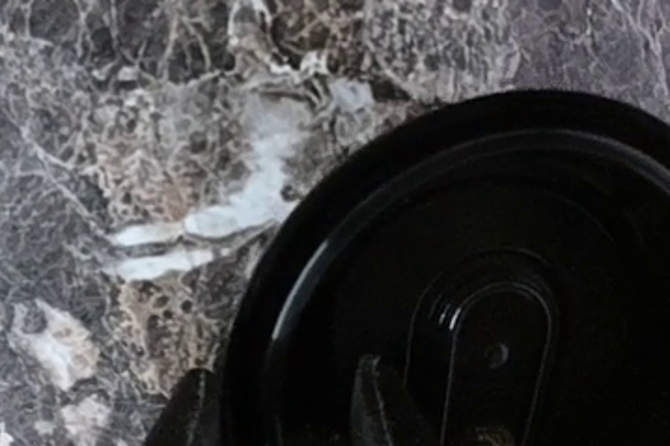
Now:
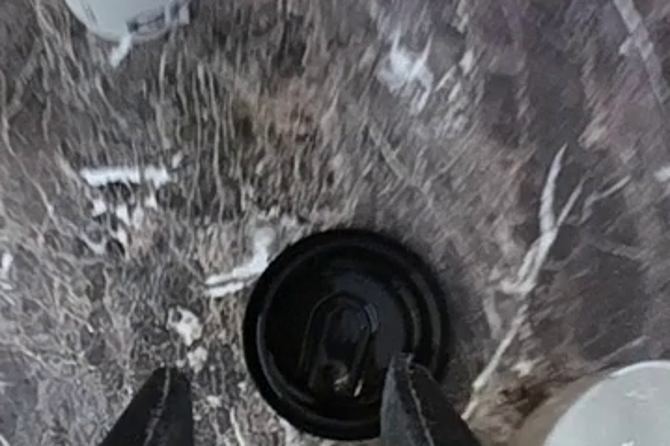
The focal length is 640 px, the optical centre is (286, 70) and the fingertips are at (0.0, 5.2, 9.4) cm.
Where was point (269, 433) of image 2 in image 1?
out of view
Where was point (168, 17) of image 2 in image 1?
out of view
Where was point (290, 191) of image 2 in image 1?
[363, 8]
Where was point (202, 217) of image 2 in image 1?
[117, 58]
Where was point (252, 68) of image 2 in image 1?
out of view
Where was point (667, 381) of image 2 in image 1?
out of view
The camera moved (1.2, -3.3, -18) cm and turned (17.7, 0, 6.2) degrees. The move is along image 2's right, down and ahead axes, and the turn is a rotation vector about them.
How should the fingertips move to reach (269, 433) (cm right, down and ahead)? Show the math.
Match in image 1: out of view, so can't triangulate
Depth by eye: about 24.5 cm
Right of the camera: about -0.7 cm
Down from the camera: about 15.6 cm
From the fingertips = (right, down, depth) - fingertips = (-0.7, 15.6, 24.5) - (0.0, 5.2, 9.4) = (-0.7, 10.4, 15.1) cm
Between the fingers? no
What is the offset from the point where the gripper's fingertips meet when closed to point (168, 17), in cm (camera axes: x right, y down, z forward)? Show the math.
Match in image 1: out of view, so can't triangulate
Depth by eye: about 28.3 cm
Right of the camera = (x - centre x) * depth / focal length = (168 - 286) * 28.3 / 640 = -5.2 cm
Down from the camera = (y - centre y) * depth / focal length = (17 - 70) * 28.3 / 640 = -2.3 cm
From the fingertips = (right, down, depth) - fingertips = (-5.2, -2.3, 28.3) - (0.0, 5.2, 9.4) = (-5.2, -7.5, 18.9) cm
Between the fingers? no
